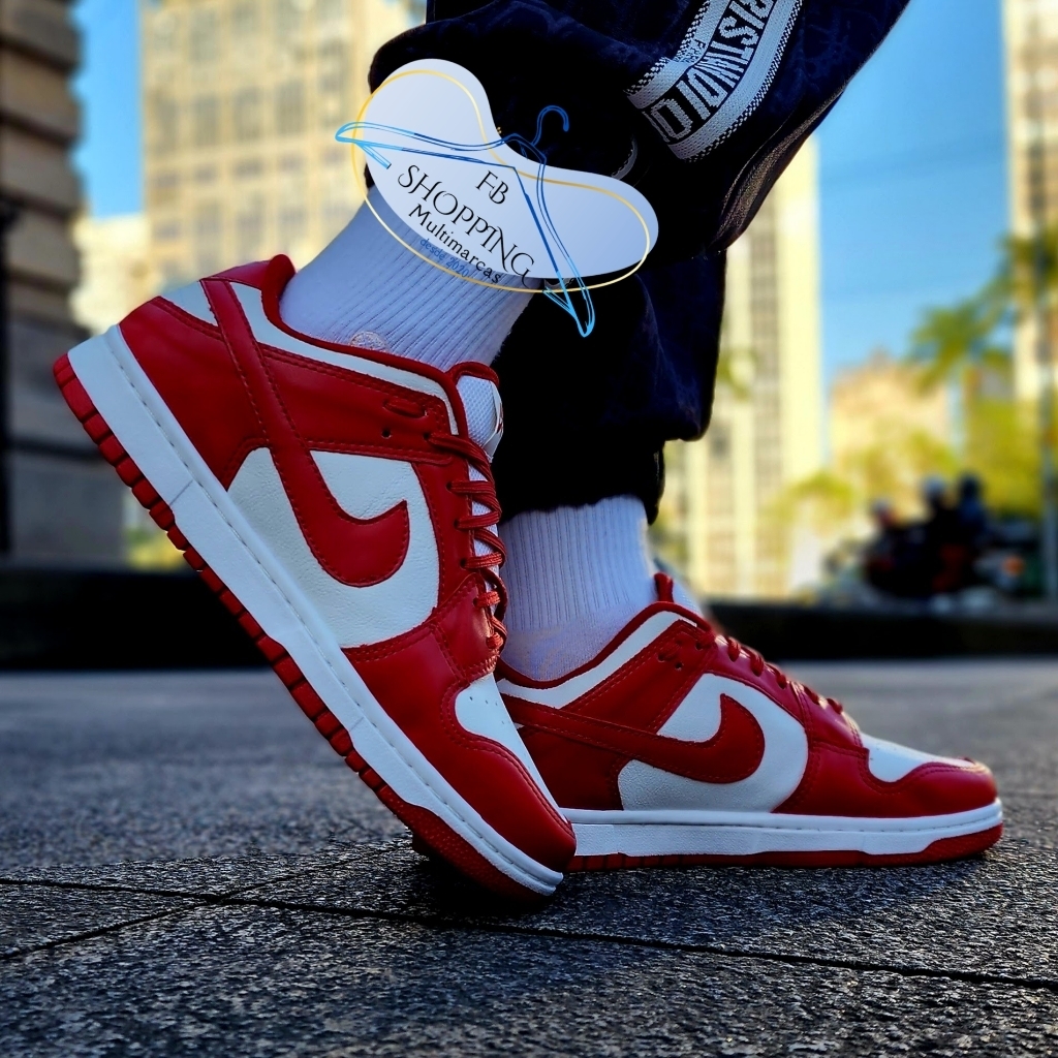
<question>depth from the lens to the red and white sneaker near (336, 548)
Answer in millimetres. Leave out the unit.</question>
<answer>798</answer>
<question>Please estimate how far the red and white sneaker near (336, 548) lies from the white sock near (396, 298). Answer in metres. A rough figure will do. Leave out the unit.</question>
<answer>0.11</answer>
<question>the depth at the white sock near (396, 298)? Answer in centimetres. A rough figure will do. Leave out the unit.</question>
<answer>83</answer>
